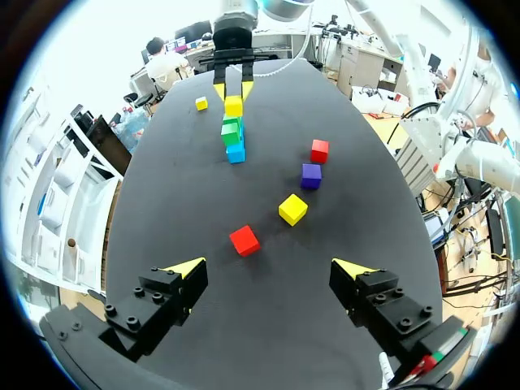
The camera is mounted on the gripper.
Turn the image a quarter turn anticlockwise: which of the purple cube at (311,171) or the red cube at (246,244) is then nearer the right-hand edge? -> the red cube
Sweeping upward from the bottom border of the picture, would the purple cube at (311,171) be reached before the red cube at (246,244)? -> no
